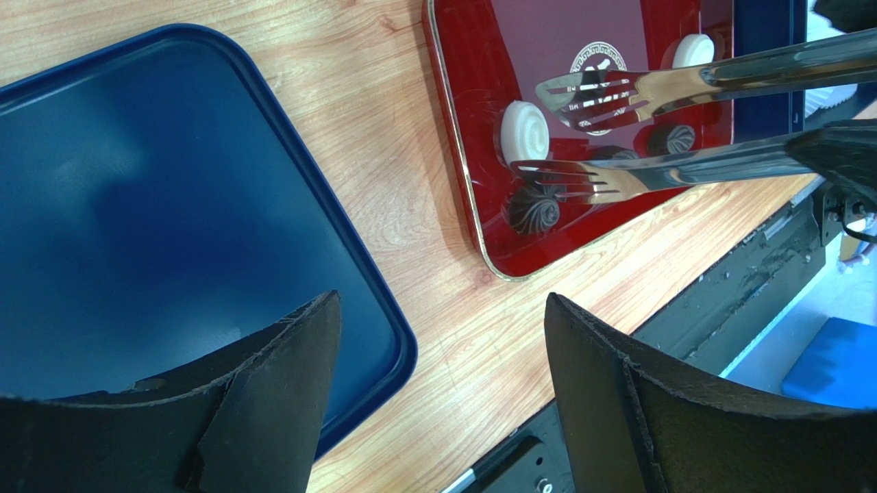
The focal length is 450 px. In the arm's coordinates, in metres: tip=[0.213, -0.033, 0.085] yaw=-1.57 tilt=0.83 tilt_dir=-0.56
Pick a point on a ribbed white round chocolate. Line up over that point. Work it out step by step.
Ribbed white round chocolate: pixel (523, 131)
Spot straight below the gripper: (365, 263)
Gap right in the image ≈ 0.090 m
Gap up in the image ≈ 0.065 m
Image right, in the arm's axes = (cos(yaw), sin(yaw)) = (cos(-1.57), sin(-1.57)) = (0.001, -1.000)
Image up, in the arm's axes = (-sin(yaw), cos(yaw)) = (1.000, 0.001)
Move = gap right · image right + gap up · image up = 0.090 · (0.001, -1.000) + 0.065 · (1.000, 0.001) = (0.065, -0.090) m
New position = tip + move = (0.213, -0.033) + (0.065, -0.090) = (0.278, -0.123) m
Length of the move = √(0.065² + (-0.090)²) = 0.111 m
Lined up before moving (within 0.02 m)? 0.111 ≥ 0.02, so no
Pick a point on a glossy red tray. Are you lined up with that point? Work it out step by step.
Glossy red tray: pixel (474, 62)
Spot straight below the gripper: (365, 263)
Gap right in the image ≈ 0.063 m
Gap up in the image ≈ 0.099 m
Image right, in the arm's axes = (cos(yaw), sin(yaw)) = (cos(-1.57), sin(-1.57)) = (0.001, -1.000)
Image up, in the arm's axes = (-sin(yaw), cos(yaw)) = (1.000, 0.001)
Move = gap right · image right + gap up · image up = 0.063 · (0.001, -1.000) + 0.099 · (1.000, 0.001) = (0.099, -0.063) m
New position = tip + move = (0.213, -0.033) + (0.099, -0.063) = (0.312, -0.096) m
Length of the move = √(0.099² + (-0.063)²) = 0.117 m
Lined up (within 0.02 m)? 0.117 ≥ 0.02, so no
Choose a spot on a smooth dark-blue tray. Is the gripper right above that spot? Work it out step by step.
Smooth dark-blue tray: pixel (154, 206)
Spot straight below the gripper: (365, 263)
Gap right in the image ≈ -0.083 m
Gap up in the image ≈ 0.031 m
Image right, in the arm's axes = (cos(yaw), sin(yaw)) = (cos(-1.57), sin(-1.57)) = (0.001, -1.000)
Image up, in the arm's axes = (-sin(yaw), cos(yaw)) = (1.000, 0.001)
Move = gap right · image right + gap up · image up = -0.083 · (0.001, -1.000) + 0.031 · (1.000, 0.001) = (0.031, 0.083) m
New position = tip + move = (0.213, -0.033) + (0.031, 0.083) = (0.244, 0.050) m
Length of the move = √(0.031² + 0.083²) = 0.089 m
Lined up (within 0.02 m)? 0.089 ≥ 0.02, so no
